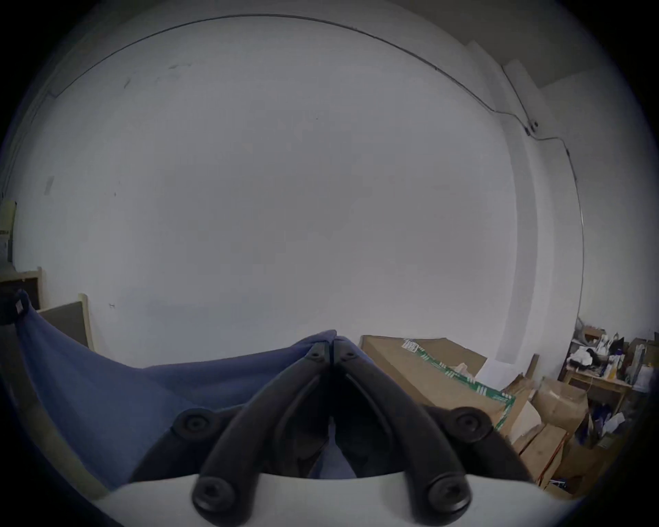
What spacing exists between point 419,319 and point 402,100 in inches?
49.20

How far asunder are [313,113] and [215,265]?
2.624 ft

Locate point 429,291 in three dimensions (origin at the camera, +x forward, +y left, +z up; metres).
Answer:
(0.918, -0.516, -0.144)

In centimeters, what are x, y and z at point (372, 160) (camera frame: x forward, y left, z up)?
(80.5, -20.0, 47.9)

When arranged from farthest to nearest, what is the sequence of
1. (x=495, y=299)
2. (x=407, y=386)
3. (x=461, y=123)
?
(x=495, y=299) > (x=461, y=123) > (x=407, y=386)

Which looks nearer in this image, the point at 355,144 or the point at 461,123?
the point at 355,144

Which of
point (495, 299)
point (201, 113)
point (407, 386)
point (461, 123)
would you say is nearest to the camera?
point (407, 386)

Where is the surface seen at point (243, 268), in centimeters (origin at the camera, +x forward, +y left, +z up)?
(71.5, 33.4, -1.8)

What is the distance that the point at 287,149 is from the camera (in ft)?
2.370

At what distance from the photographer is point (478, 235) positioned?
0.983 metres

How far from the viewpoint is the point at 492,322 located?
1113 mm

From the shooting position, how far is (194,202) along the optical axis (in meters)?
0.649

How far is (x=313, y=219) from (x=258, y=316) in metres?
0.449

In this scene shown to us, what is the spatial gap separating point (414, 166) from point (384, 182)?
0.725ft

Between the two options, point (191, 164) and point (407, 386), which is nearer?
point (407, 386)

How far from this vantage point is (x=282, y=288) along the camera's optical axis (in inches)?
29.69

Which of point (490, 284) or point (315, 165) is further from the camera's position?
point (490, 284)

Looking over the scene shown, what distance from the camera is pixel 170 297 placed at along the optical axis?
0.638 m

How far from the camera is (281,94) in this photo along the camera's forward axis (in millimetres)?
692

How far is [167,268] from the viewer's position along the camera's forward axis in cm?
63.1

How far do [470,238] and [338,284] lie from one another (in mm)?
861

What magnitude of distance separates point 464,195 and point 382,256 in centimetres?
69.0

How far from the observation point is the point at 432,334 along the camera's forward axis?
0.949 metres
